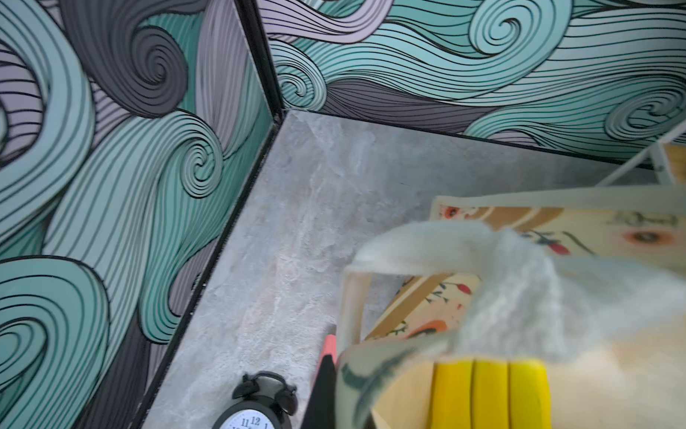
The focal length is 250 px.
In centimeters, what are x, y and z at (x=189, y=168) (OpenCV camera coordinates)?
(-26.1, -7.2, 41.6)

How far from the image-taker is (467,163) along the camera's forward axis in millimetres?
528

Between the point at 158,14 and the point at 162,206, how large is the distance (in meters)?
0.240

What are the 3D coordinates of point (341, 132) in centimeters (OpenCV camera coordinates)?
(-0.4, -17.3, 57.8)

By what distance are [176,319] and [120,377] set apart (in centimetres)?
10.7

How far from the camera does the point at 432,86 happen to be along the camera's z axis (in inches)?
20.42

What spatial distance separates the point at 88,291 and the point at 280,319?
0.249 meters

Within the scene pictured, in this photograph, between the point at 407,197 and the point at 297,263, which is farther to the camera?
the point at 407,197

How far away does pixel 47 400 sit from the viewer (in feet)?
0.878

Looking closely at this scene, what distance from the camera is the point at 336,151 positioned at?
55.4 cm

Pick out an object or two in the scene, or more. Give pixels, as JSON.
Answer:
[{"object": "white handle", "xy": [426, 241]}]

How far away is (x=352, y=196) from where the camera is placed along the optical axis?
1.646 feet

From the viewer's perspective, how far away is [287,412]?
32.8 cm

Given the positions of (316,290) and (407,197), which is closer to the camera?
(316,290)

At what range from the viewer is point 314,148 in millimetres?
559

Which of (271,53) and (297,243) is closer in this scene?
(297,243)

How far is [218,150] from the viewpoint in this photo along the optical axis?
0.480 meters

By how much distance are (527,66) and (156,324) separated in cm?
75.6
